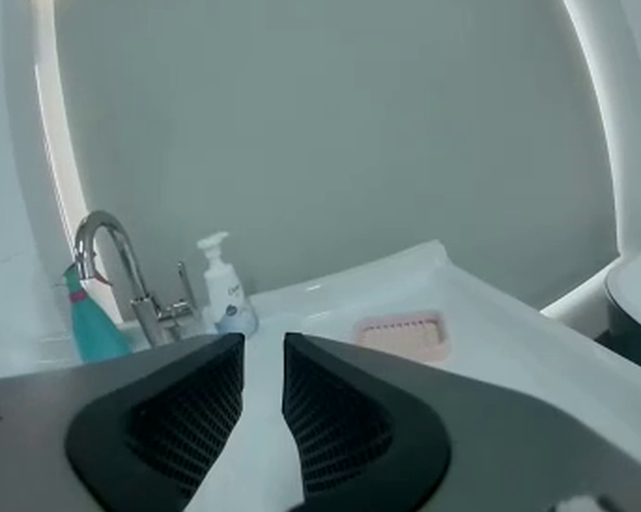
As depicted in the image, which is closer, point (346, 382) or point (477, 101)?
point (346, 382)

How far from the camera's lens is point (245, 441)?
0.29m

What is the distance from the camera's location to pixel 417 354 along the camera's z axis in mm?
336

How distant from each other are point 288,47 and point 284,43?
12 mm

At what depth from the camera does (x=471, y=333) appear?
331 mm

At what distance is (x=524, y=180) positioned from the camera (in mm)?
656

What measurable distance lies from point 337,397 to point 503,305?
346 mm

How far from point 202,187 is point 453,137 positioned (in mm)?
582

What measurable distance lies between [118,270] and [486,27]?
110.5cm

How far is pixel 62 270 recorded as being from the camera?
0.49 meters

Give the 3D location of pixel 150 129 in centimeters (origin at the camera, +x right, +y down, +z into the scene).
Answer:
(-37.3, -27.2, 50.7)

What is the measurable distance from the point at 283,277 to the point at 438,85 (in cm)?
56.6

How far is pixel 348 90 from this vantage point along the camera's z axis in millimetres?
544

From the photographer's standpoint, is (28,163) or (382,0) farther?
(382,0)

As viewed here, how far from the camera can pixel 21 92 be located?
0.36 metres

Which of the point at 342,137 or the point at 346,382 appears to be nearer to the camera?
the point at 346,382

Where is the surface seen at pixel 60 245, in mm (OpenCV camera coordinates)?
(-592, 2, 490)

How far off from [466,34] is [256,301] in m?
0.78

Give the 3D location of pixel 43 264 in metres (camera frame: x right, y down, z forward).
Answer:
(-0.584, 0.047, 0.438)

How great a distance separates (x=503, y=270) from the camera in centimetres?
69.1

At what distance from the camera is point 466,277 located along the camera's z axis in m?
0.42
